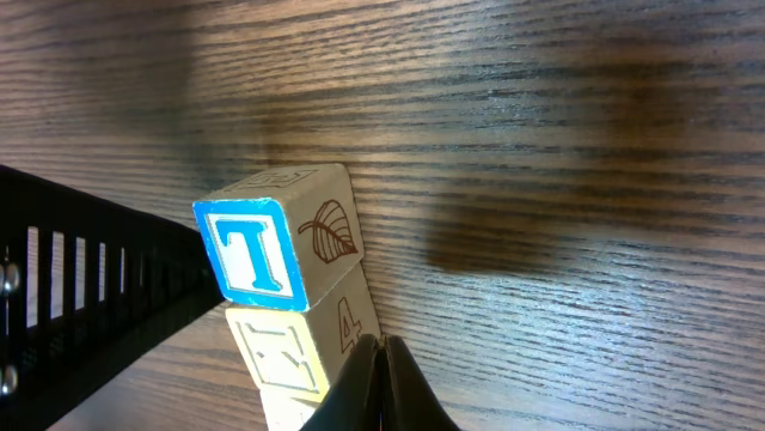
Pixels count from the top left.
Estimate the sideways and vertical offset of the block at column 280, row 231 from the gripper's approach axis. Go 2.2 cm left and 3.1 cm up.
